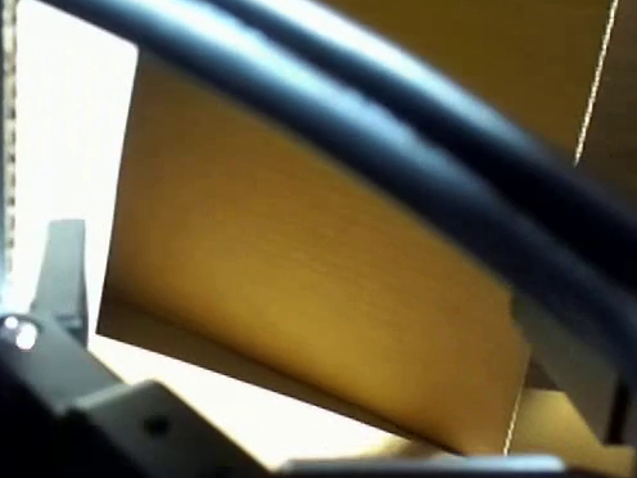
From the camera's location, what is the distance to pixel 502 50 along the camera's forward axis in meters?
0.400

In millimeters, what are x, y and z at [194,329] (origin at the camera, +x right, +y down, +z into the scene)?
(-72, 53, 547)

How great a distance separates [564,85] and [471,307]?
0.118m

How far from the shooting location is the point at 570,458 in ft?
1.751

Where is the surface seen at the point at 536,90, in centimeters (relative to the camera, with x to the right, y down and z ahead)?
(8.6, -6.1, 40.1)

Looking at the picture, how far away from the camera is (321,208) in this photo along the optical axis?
1.560 feet

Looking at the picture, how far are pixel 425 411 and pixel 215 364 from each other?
0.364 feet

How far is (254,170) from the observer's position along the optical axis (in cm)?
48.2

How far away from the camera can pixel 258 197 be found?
0.489m

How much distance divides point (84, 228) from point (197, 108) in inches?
13.39

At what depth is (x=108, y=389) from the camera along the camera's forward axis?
101mm

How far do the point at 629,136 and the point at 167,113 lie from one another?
0.730ft

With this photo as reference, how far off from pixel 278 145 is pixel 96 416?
382 mm

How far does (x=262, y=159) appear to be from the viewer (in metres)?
0.478

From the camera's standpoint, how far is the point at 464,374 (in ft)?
1.564

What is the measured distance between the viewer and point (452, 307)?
1.532 ft

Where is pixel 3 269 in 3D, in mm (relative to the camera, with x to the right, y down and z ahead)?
(-46, 5, 134)

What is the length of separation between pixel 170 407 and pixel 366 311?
1.291ft
